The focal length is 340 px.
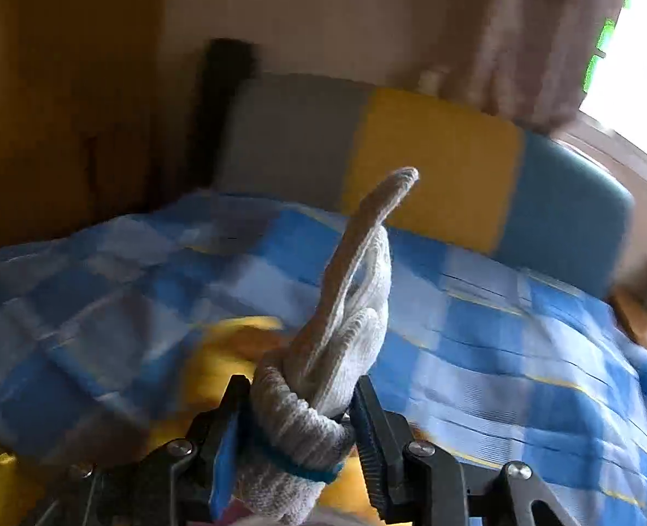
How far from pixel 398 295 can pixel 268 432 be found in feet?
1.616

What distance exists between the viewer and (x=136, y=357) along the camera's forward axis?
0.387 m

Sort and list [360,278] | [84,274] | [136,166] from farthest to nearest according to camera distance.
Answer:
[136,166] → [84,274] → [360,278]

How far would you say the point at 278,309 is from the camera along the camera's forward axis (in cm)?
48.2

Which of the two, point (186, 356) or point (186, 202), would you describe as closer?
point (186, 356)

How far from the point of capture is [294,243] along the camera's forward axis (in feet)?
1.899

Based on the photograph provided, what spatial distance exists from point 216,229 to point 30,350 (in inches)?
16.86

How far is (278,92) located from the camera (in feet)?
2.633

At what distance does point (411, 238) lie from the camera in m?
0.709

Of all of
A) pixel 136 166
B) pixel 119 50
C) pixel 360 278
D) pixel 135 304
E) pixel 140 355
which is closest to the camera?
pixel 360 278

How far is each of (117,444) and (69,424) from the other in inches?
2.98

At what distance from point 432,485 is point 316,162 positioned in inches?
31.45

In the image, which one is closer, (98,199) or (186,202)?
(186,202)

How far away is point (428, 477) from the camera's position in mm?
64

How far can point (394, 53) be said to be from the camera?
83.5cm

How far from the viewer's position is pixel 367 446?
0.272 feet

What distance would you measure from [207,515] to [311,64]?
1.108 meters

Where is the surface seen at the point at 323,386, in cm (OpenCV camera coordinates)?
(0.0, 3.6, 9.3)

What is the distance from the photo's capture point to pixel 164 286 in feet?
1.625

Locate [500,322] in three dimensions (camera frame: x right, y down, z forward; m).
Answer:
(0.322, 0.101, 0.542)

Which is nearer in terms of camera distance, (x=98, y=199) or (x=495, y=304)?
(x=495, y=304)

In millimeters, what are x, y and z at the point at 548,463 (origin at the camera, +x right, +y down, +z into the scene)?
(321, 265, 325)

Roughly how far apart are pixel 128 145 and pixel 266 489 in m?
1.326
